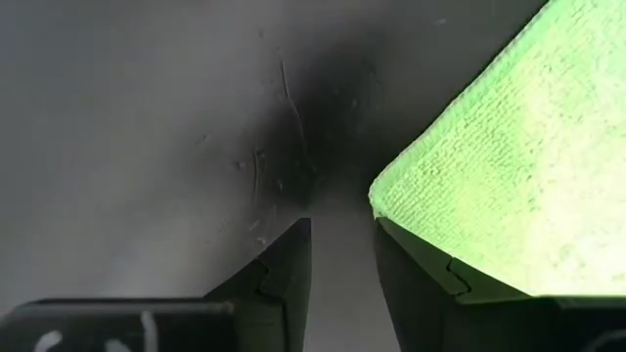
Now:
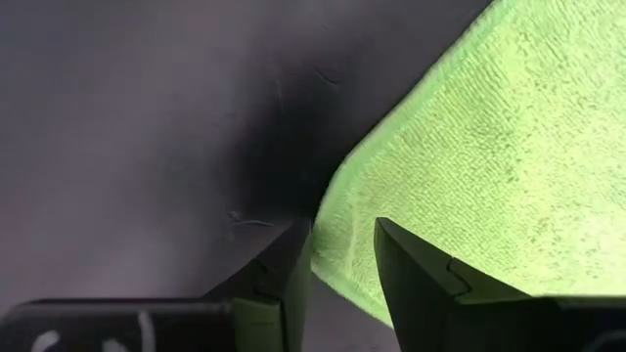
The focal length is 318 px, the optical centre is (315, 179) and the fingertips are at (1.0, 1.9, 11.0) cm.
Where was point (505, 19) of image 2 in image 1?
[529, 53]
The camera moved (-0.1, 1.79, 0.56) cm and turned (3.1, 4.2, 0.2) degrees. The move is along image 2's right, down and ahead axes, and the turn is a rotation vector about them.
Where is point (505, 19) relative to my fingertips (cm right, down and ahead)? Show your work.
Match in image 1: (529, 53)
Lens distortion: small
Without the rotation = (529, 53) rotated by (-3.1, -4.2, -0.2) degrees = (493, 77)
Shift in y = 77 - 19 = 58 px
Pixels from centre = 77 - 179 = -102 px
Depth = (focal length · move down - pixels from centre · move ahead) / shift = (318 · 1.79 - (-102) · 0.56) / 58 = (569.22 - (-57.12)) / 58 = 626.34 / 58 = 10.8 cm
Right of the camera = (x - centre x) · depth / focal length = (505 - 315) · 10.8 / 318 = 6.5 cm
Down from the camera = (y - centre y) · depth / focal length = (19 - 179) · 10.8 / 318 = -5.4 cm
Offset = (right, down, depth) - fingertips = (6.5, -5.4, 10.8) - (1.0, 1.9, 11.0) = (5.5, -7.3, -0.2) cm
Is that point where the fingertips would close? no
